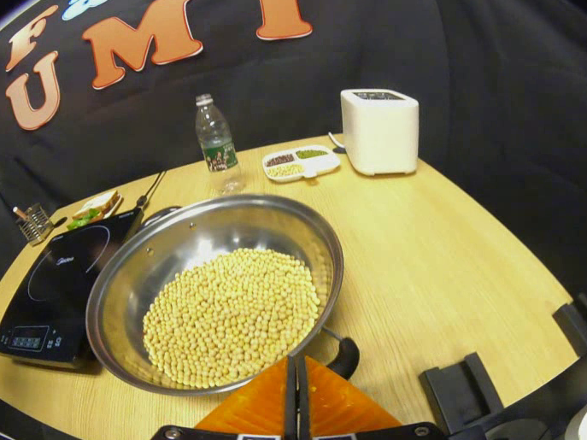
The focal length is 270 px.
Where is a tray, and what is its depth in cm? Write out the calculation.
Position in the image: (300, 161)
Edges: (263, 169), (338, 157)
Size in pixels = sqrt((338 - 263)^2 + (169 - 157)^2) = 76 px
Real size ≈ 15.9 cm
Depth = focal length * real size / size in pixels = 270 * 15.9 / 76 = 56.5 cm
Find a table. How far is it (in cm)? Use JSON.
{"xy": [454, 271], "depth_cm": 27.6}
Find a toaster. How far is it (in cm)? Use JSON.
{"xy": [379, 131], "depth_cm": 40.9}
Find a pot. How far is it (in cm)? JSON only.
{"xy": [214, 292], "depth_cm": 28.2}
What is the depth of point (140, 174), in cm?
75.6
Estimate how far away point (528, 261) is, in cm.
25.5
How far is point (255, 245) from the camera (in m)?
0.328
